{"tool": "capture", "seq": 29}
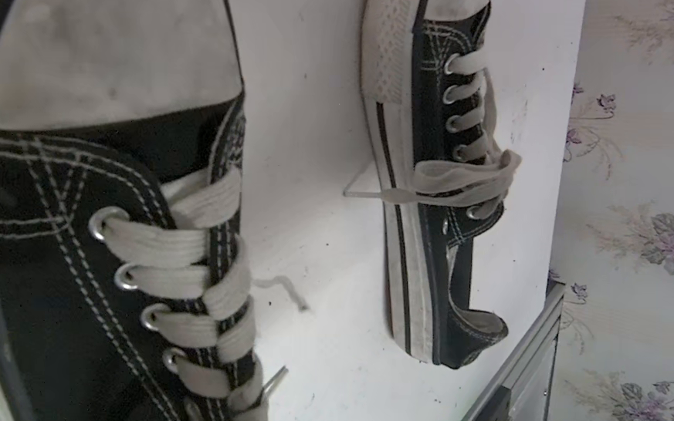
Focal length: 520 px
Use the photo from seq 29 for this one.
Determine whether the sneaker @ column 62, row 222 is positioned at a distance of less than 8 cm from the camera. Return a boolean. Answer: false
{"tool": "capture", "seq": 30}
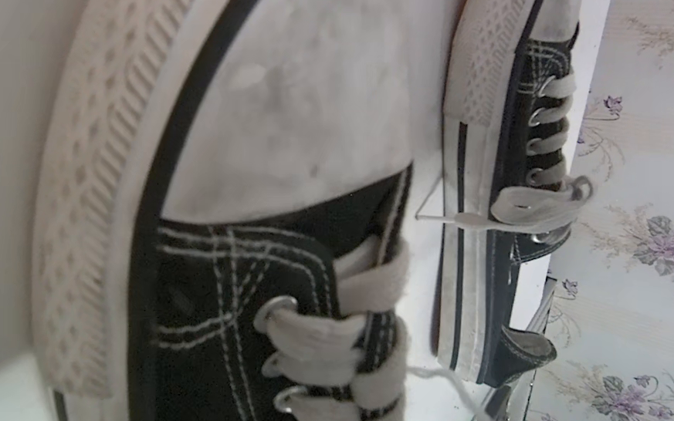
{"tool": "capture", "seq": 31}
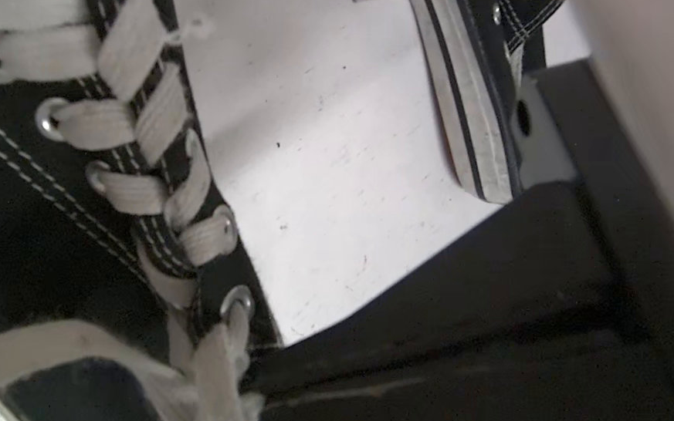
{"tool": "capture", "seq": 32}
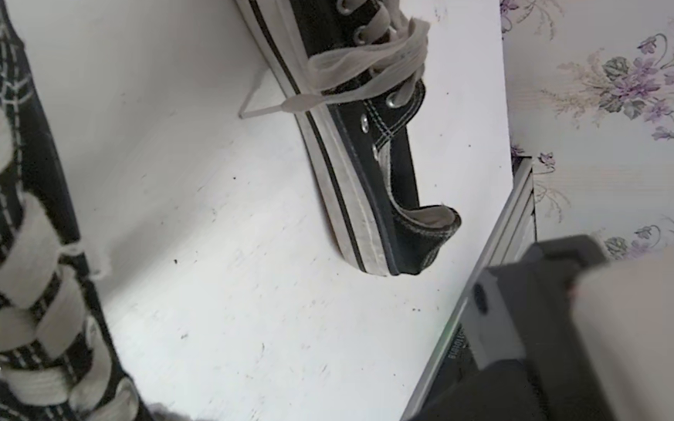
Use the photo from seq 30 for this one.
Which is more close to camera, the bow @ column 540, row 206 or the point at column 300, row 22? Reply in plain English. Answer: That's the point at column 300, row 22.
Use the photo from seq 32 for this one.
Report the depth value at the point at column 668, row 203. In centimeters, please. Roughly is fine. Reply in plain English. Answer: 70 cm or so.
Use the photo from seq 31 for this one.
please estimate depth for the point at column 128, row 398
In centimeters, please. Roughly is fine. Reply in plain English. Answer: About 12 cm from the camera.
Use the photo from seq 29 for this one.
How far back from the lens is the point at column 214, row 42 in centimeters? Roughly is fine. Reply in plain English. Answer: Maybe 13 cm.
